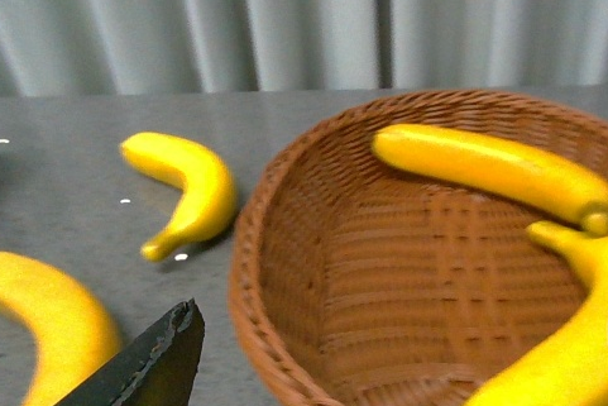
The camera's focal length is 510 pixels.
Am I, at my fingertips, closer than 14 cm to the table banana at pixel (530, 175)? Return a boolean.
False
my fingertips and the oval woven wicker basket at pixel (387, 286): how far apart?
21.1 cm.
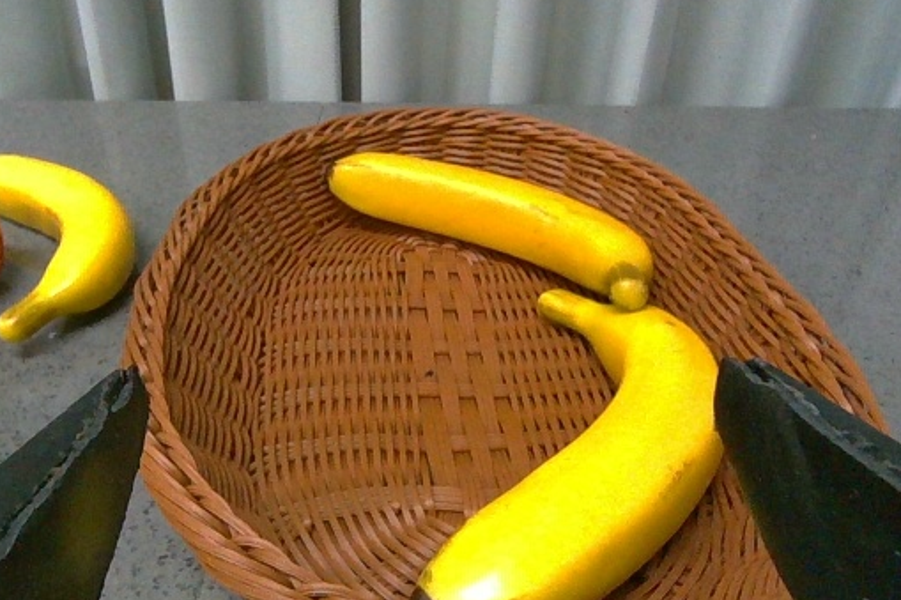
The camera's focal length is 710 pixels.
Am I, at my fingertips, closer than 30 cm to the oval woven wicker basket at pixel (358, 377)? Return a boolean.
True
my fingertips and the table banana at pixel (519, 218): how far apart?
27.6 cm.
